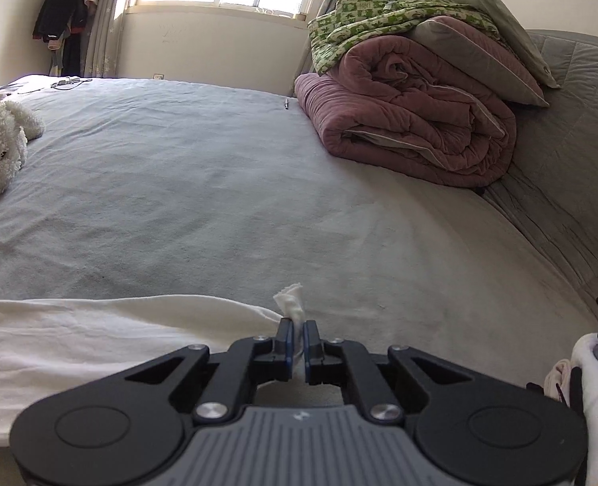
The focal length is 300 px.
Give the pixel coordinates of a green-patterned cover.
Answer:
(360, 21)

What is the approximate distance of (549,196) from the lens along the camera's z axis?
0.496 m

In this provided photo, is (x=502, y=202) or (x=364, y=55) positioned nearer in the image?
(x=364, y=55)

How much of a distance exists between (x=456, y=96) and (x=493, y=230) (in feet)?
1.012

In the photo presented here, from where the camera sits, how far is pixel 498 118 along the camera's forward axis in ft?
1.871

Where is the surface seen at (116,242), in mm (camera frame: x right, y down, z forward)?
(-164, -2, 231)

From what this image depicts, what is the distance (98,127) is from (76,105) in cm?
27.4

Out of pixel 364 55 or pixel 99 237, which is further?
pixel 364 55

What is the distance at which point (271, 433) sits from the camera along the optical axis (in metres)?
0.048

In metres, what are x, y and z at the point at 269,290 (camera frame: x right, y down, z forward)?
(-0.024, 0.038, 0.235)

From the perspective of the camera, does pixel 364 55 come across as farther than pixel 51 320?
Yes

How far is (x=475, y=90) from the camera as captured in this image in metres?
0.544

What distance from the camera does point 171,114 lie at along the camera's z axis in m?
0.589

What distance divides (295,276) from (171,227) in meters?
0.128

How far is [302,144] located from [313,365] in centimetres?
54.5

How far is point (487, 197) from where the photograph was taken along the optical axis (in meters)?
0.639

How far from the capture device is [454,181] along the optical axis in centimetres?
63.0

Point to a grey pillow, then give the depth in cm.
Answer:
(480, 49), 44.1 cm

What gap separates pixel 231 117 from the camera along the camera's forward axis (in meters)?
0.651
